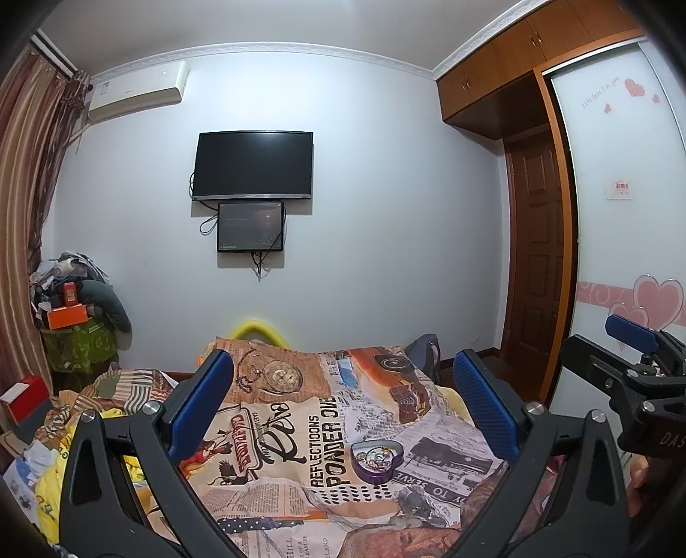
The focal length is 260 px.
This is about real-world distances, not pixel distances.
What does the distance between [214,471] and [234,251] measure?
4.084 ft

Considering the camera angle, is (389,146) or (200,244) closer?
(200,244)

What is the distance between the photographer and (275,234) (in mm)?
1473

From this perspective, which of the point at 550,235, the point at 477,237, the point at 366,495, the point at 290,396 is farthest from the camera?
the point at 477,237

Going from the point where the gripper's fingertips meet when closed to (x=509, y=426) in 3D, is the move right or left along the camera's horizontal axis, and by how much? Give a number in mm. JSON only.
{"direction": "right", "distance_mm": 52}

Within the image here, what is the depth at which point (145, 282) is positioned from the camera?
1332 mm

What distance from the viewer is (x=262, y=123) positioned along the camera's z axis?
143.7cm

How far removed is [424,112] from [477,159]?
2.030 ft

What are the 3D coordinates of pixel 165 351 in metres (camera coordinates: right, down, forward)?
(-1.183, 0.497, 1.404)

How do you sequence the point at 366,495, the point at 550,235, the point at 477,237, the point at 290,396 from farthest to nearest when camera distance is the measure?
the point at 477,237
the point at 550,235
the point at 290,396
the point at 366,495

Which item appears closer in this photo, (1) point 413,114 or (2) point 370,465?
(2) point 370,465

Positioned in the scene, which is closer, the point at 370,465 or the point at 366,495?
the point at 366,495

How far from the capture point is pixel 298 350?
1.651m

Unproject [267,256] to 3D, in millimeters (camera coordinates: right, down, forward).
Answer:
(-458, -125, 1544)

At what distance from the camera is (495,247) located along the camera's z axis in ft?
6.672

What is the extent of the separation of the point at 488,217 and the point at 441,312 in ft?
3.042

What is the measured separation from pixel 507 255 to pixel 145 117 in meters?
3.086

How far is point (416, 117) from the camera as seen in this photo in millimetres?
1716

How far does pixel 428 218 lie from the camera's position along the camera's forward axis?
1.815 metres

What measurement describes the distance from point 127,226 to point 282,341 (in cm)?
129.5

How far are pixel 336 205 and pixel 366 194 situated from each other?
0.219 meters

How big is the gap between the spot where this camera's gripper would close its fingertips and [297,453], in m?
0.439

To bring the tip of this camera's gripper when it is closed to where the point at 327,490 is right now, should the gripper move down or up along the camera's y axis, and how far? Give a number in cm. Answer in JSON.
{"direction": "down", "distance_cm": 32.3}

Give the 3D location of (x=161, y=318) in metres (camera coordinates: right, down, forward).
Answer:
(-1.166, 0.269, 1.383)

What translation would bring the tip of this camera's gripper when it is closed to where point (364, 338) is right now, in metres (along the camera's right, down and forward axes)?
(0.144, 0.384, 1.641)

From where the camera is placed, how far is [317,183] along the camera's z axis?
5.177 feet

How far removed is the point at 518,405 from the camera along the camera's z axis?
0.218 ft
